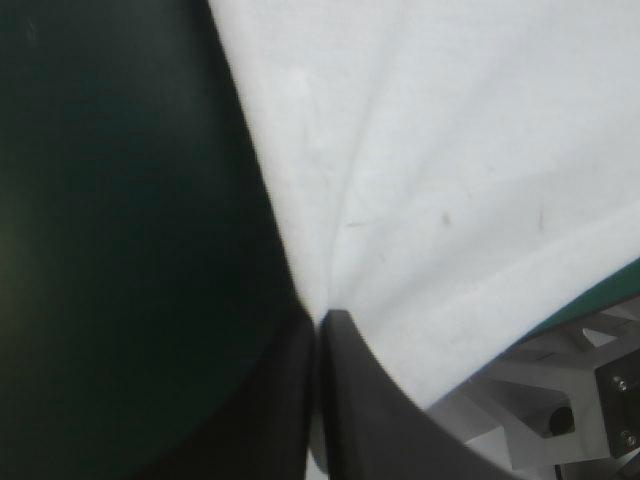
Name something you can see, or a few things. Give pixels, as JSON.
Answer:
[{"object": "T-shirt", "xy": [450, 150]}]

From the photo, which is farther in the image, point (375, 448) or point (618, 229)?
point (618, 229)

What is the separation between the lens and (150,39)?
16.4 centimetres

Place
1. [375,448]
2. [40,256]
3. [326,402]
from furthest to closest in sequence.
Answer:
[40,256] → [326,402] → [375,448]

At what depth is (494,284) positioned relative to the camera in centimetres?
19.5

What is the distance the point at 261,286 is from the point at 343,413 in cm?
11.2

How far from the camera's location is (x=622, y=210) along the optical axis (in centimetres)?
21.0

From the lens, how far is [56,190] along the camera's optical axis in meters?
0.16

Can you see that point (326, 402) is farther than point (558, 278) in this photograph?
No

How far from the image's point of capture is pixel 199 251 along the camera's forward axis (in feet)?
0.58

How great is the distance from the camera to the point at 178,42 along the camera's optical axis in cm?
16.6

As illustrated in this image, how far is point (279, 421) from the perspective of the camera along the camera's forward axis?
0.236 ft

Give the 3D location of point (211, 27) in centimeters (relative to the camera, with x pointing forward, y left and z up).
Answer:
(16.6, 3.5, 6.3)

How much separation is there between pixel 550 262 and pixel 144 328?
0.16 m

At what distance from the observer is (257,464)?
6.0 centimetres

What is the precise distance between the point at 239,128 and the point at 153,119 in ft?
0.09

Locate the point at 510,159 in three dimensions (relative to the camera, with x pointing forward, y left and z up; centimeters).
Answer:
(19.4, -7.6, 2.2)

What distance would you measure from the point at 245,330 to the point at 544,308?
119 mm
